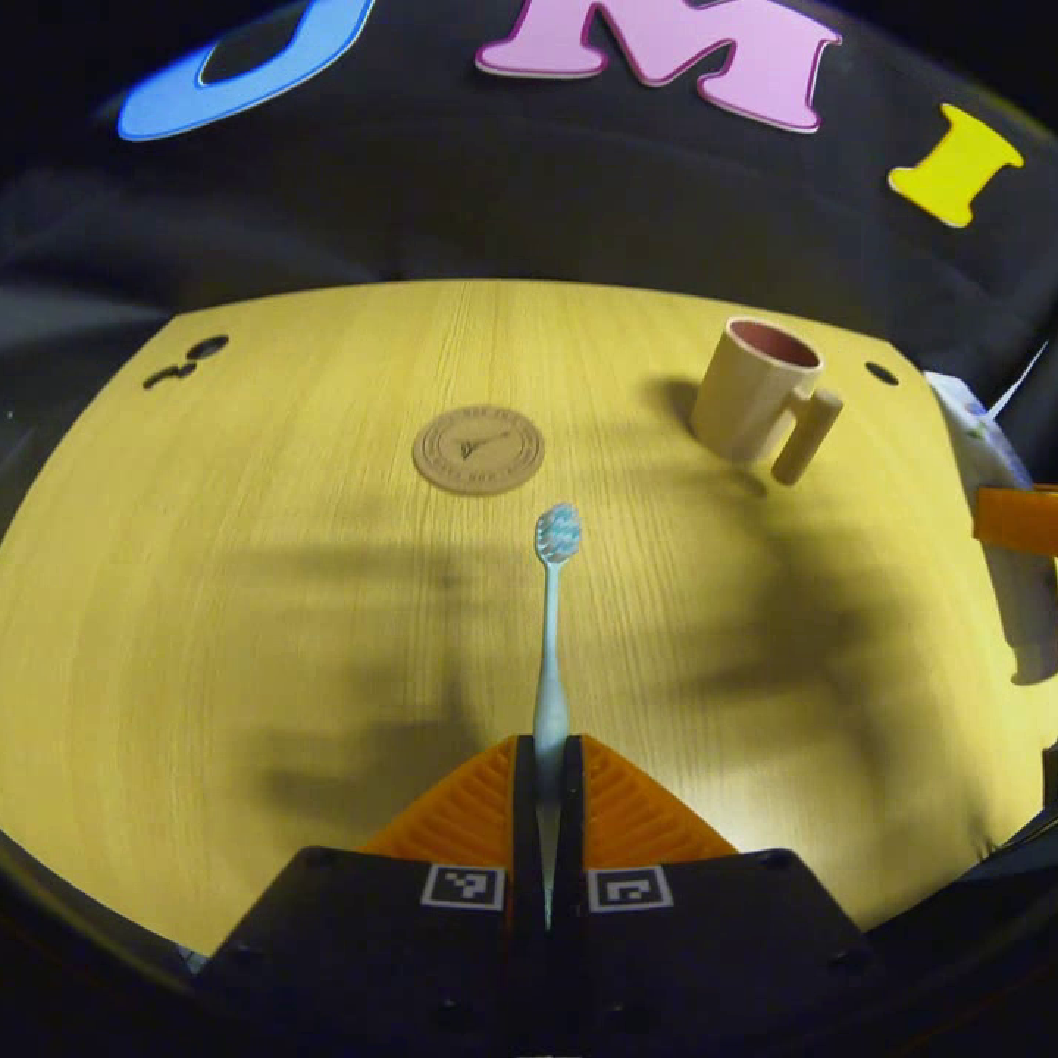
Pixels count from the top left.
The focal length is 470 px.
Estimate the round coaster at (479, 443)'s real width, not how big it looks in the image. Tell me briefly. 9.1 cm, roughly.
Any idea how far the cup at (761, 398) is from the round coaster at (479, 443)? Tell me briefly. ~19.8 cm
